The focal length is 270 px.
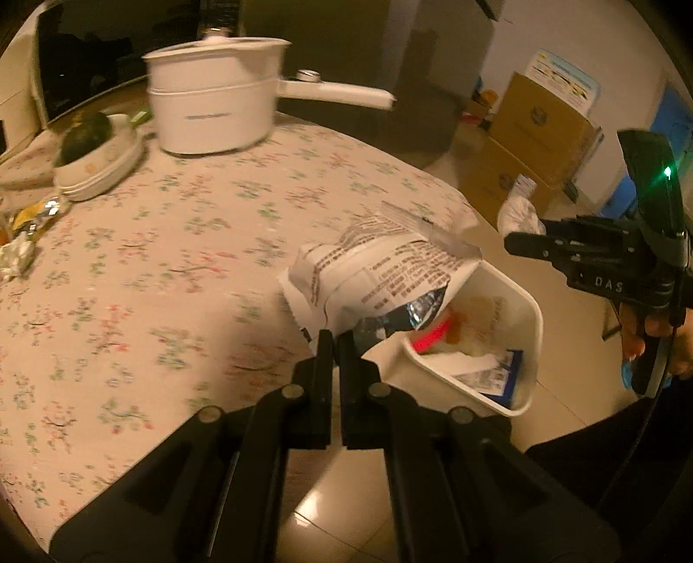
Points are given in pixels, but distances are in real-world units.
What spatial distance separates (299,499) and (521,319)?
0.43 metres

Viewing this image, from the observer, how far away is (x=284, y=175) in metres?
0.35

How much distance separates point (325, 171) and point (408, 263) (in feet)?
0.95

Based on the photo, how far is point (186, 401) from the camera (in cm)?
16.1

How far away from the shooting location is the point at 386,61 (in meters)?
0.42

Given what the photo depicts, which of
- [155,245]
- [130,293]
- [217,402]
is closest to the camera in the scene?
[217,402]

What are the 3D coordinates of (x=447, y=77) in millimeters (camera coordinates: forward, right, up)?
(619, 353, 618)

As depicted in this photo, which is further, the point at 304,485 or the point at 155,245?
the point at 155,245

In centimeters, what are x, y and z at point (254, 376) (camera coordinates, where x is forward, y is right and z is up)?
(18.6, -6.2, -7.9)

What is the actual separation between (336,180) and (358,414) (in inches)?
13.12

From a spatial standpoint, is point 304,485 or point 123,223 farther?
point 123,223

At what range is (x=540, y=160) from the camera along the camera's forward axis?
661 mm

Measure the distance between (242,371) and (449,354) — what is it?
24.2 centimetres

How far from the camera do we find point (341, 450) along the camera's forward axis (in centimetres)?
16.5

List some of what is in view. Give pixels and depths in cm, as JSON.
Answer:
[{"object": "crumpled snack wrapper", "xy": [381, 277], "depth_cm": 12.2}, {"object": "tissue wad", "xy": [518, 212], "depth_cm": 18.1}, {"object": "tabletop", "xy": [173, 269], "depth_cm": 22.8}, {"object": "white trash bin", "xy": [531, 347], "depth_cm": 31.9}]

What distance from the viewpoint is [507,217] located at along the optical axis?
0.19m

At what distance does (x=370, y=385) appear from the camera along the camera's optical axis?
0.273 ft

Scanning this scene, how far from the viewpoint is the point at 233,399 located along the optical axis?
0.17 meters
